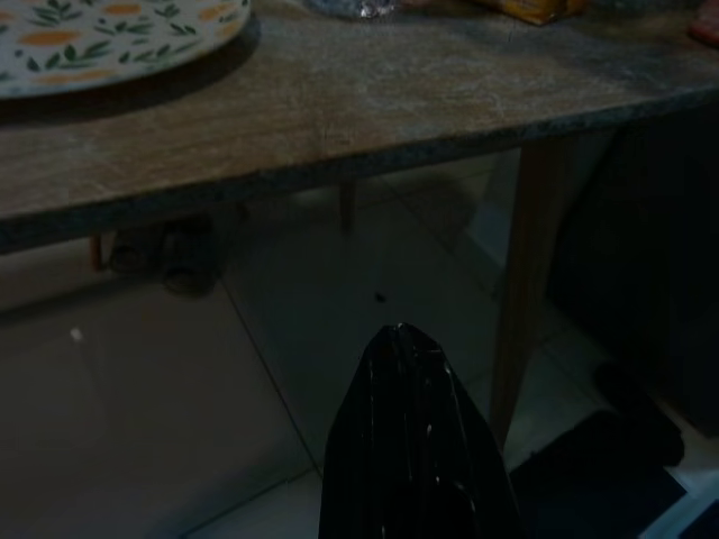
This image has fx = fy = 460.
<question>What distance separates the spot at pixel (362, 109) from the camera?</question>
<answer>The depth is 24.2 centimeters.</answer>
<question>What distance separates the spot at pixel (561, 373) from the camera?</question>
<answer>The depth is 88.4 centimeters.</answer>
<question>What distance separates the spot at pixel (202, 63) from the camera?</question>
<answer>The depth is 25.0 centimeters.</answer>
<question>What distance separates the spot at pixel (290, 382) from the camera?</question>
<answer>The depth is 82.6 centimeters.</answer>
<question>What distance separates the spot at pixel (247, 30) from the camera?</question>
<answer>The depth is 28.5 centimeters.</answer>
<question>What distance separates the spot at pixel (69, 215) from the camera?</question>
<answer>The depth is 17.0 centimeters.</answer>
